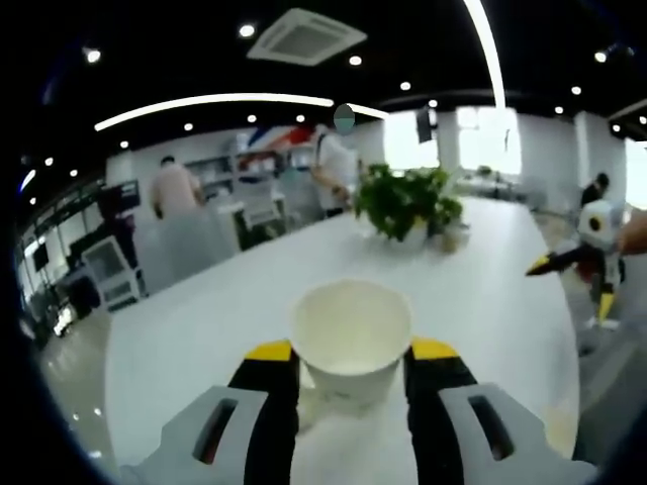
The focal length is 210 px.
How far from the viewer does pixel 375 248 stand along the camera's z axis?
797 millimetres

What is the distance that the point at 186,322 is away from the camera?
446mm

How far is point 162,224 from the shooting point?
638 millimetres

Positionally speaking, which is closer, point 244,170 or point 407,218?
point 407,218

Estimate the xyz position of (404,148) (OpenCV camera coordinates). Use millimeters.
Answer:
(1671, -2795, 5369)

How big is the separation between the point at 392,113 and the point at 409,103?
642 millimetres

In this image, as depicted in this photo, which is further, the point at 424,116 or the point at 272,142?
the point at 272,142

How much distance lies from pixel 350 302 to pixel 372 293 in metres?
0.015

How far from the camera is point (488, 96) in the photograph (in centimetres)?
331.8

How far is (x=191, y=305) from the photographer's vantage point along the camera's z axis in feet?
1.715

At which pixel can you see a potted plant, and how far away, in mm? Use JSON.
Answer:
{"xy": [405, 200], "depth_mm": 585}

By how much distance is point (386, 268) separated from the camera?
644 millimetres

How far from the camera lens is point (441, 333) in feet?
1.198

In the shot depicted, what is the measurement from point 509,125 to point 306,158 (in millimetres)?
5318

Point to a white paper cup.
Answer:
(351, 325)

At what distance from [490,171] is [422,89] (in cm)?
236.2

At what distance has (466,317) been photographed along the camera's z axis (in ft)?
1.273

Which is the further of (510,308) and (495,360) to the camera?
(510,308)

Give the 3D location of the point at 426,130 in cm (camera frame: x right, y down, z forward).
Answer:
(76.3, -110.4, 170.0)
